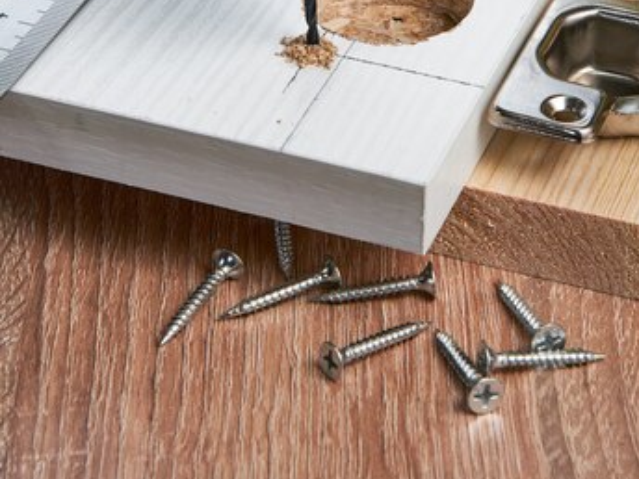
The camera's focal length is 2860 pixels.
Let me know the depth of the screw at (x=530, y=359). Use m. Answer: 0.61 m, roughly.
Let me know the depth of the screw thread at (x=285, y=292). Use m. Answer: 0.63 m, roughly.
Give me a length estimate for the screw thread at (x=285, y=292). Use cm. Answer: It's 3 cm long.
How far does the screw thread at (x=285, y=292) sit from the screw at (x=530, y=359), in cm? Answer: I'd say 6 cm.
